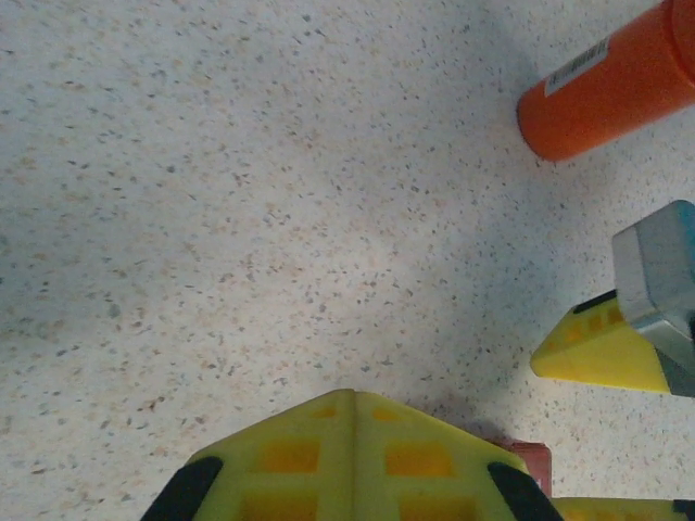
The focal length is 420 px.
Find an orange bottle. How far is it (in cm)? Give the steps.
Position in the image: (633, 78)
Edges: (595, 46), (642, 124)
Size in the image = sqrt((642 - 595)**2 + (124 - 46)**2) = 91 px
True size ~ 4.8 cm
Distance from the camera = focal length * true size / size in the image = 420 * 4.8 / 91 = 22.2 cm
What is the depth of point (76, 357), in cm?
15.5
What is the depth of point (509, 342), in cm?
23.7
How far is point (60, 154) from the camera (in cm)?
16.4
